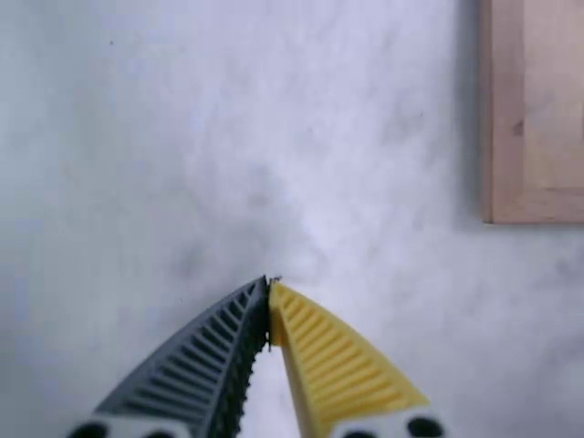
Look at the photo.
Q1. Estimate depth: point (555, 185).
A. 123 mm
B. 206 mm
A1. A

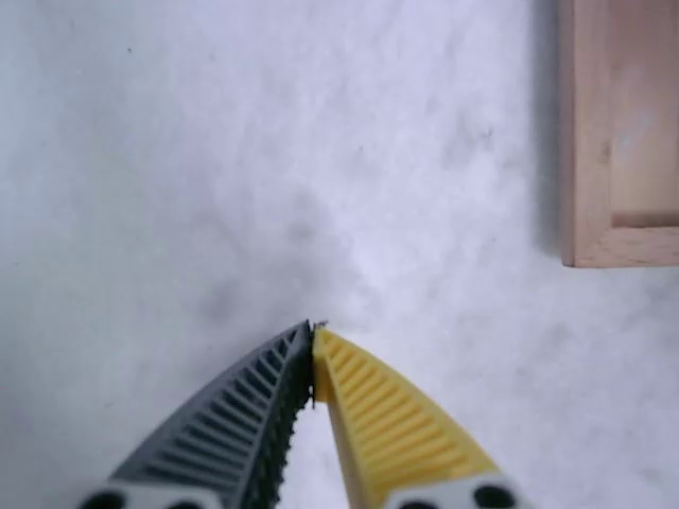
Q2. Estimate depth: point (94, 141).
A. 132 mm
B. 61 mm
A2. A

